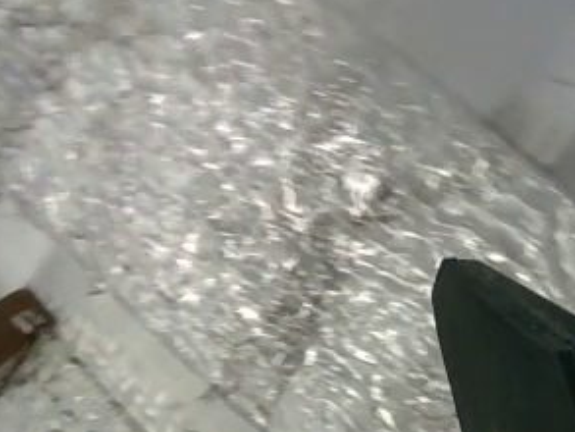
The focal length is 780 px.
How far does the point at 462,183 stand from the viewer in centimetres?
18.1

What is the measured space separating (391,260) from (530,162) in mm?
43

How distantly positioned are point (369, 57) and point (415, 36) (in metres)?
0.012

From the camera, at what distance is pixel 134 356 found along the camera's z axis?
25.3cm

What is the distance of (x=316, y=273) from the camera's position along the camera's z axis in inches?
8.19

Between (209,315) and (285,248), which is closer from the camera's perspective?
(285,248)

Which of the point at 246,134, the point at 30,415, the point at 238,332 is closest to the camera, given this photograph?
the point at 246,134

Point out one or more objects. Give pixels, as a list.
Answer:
- clear bumpy plastic sheet (260, 295)

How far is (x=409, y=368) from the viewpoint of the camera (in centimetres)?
20.7

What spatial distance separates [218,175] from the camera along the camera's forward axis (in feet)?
0.690

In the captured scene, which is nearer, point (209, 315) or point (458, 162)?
point (458, 162)

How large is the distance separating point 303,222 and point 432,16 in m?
0.063

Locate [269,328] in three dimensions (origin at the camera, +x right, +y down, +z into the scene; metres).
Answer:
(-0.005, 0.032, 0.222)

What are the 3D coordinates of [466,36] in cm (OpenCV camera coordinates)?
(3.9, -3.9, 16.8)

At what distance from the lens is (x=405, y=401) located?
0.211 meters

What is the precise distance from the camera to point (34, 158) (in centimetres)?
24.0

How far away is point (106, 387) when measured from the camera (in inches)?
10.42

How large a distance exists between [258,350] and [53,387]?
0.095 metres
